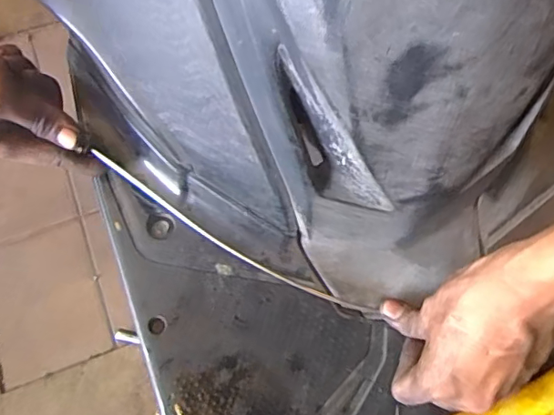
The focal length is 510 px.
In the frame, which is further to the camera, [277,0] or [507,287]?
[507,287]

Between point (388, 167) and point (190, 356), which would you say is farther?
point (190, 356)

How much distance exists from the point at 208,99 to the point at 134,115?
0.090m

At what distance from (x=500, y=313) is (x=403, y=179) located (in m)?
0.090

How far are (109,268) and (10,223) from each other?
0.178 meters

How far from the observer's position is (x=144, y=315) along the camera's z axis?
1.183ft

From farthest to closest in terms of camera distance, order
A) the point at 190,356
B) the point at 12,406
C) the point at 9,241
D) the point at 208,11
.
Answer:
the point at 9,241 > the point at 12,406 > the point at 190,356 > the point at 208,11

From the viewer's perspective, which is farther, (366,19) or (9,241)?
(9,241)

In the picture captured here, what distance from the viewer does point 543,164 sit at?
422 mm

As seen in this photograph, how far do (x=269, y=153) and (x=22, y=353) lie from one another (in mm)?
518

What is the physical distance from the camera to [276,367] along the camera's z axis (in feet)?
1.178

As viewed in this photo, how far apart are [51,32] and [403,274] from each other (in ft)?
2.700

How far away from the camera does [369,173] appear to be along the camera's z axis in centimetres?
30.1

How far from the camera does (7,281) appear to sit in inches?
27.38

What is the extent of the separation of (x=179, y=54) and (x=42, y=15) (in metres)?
0.795

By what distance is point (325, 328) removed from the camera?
1.219ft

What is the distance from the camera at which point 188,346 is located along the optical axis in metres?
0.358

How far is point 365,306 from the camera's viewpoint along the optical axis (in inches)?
15.08

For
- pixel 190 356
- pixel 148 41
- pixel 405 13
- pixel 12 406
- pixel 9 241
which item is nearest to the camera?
pixel 405 13

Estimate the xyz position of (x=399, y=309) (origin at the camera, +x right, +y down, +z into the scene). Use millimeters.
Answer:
(88, 73, 369)

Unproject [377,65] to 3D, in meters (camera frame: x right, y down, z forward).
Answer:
(0.047, -0.066, 0.239)

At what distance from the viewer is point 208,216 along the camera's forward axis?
38.6 centimetres

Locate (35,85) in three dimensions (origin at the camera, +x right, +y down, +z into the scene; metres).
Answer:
(-0.176, -0.089, 0.364)
